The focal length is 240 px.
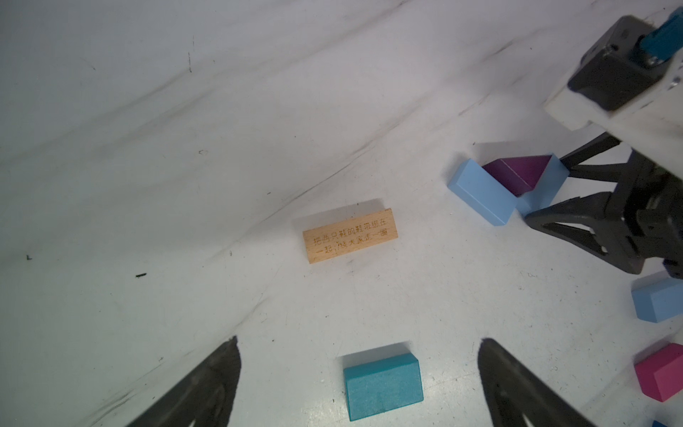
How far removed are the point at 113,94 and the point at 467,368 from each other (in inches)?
13.83

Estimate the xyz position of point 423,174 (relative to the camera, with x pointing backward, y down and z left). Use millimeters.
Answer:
(-221, -33, -69)

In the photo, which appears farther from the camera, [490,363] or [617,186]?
[617,186]

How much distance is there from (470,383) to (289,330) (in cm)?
16.4

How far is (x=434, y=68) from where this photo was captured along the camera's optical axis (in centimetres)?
23.5

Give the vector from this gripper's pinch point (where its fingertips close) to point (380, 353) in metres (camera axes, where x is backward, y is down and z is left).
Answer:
(-0.103, 0.058, -0.026)

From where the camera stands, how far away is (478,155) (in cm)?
23.4

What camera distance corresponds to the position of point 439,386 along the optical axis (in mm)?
205

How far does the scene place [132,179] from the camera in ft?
0.573

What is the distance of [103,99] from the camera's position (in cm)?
17.6

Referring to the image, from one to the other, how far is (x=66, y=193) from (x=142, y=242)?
5.8 cm

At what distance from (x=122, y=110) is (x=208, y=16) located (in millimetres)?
98

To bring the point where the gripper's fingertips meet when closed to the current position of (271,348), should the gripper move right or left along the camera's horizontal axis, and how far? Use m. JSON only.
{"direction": "left", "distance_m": 0.058}

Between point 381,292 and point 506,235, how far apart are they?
13.4 cm

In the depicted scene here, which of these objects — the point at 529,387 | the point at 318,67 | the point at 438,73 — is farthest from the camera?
the point at 438,73

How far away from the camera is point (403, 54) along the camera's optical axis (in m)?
0.229

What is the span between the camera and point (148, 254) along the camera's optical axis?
0.172 metres

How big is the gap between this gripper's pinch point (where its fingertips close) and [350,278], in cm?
10.4

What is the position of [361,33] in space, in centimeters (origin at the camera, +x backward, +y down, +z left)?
(-22.3, -15.6, -1.2)

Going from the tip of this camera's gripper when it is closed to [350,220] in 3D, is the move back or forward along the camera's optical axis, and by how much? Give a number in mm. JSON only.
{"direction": "forward", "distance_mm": 95}

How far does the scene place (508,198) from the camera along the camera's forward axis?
21.7 centimetres

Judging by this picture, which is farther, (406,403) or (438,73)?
(438,73)

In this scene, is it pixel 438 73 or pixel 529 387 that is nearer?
pixel 529 387

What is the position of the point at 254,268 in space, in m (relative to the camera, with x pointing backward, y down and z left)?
(-0.185, 0.040, 0.072)

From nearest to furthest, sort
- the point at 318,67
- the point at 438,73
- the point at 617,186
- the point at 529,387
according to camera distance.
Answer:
the point at 529,387
the point at 617,186
the point at 318,67
the point at 438,73

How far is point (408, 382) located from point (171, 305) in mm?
185

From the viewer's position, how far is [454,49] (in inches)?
9.50
